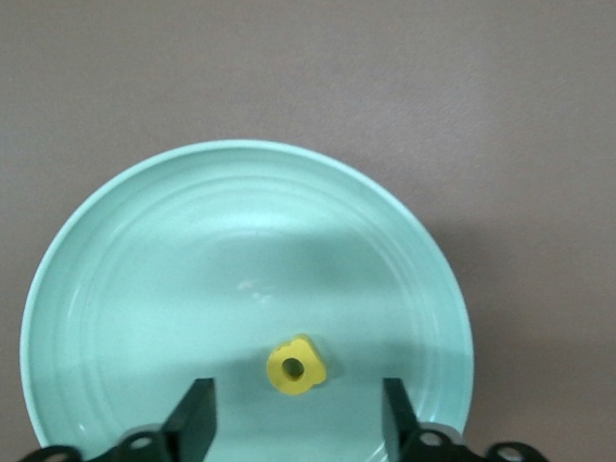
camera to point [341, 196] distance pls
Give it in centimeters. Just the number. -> 18.3
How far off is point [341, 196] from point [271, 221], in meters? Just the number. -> 0.035
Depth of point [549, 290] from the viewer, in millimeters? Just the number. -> 196
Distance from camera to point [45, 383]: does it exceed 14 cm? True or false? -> true
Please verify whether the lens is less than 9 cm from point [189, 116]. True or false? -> false
